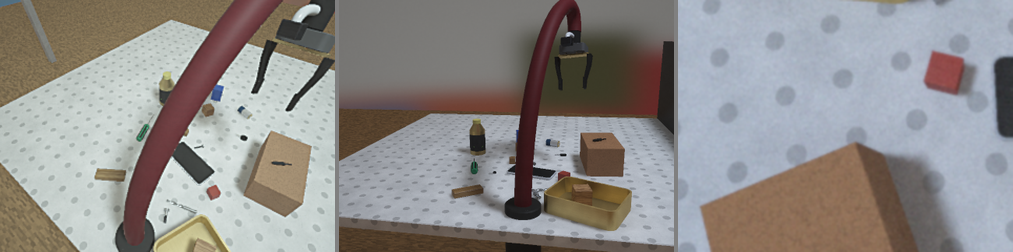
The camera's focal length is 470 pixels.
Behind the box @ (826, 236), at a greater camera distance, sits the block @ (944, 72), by 5.7 centimetres.
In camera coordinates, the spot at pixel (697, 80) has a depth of 45.2 centimetres.
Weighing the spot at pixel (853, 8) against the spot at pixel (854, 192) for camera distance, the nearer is the spot at pixel (854, 192).
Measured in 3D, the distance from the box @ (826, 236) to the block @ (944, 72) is 15.0 centimetres.
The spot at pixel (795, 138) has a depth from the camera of 41.8 centimetres.
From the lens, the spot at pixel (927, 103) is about 39.0 centimetres away.
